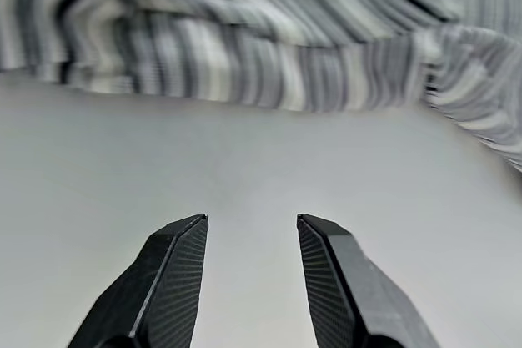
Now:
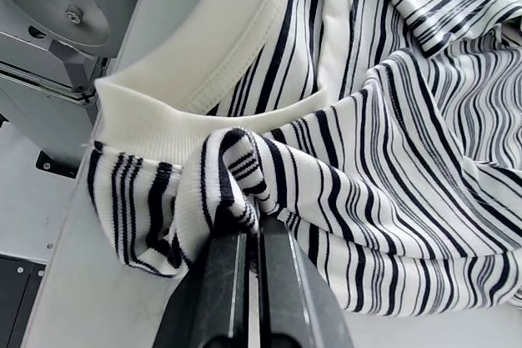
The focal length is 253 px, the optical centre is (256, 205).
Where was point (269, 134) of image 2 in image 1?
out of view
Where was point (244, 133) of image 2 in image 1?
out of view
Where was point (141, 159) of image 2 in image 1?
out of view
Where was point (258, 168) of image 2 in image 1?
out of view
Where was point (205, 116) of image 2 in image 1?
out of view
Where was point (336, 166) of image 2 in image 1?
out of view
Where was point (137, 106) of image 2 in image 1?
out of view
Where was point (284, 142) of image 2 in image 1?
out of view
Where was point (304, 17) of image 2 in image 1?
out of view
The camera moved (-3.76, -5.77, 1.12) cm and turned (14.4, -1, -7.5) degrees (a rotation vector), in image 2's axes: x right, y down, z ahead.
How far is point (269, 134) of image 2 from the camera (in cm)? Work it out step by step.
Same point in image 1: out of view, so can't triangulate
Depth by eye: about 11.0 cm
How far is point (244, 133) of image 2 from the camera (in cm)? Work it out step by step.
Same point in image 1: out of view, so can't triangulate
Depth by eye: about 8.6 cm
